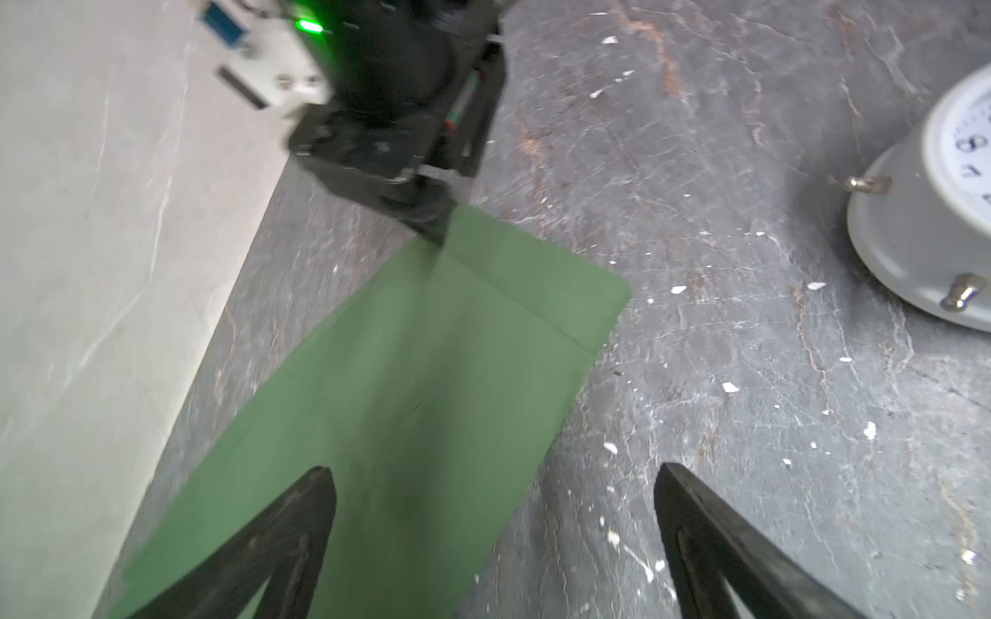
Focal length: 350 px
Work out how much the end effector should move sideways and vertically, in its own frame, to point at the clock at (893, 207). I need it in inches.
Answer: right by 6.0, up by 2.2
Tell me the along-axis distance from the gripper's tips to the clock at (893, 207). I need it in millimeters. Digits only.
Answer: 70
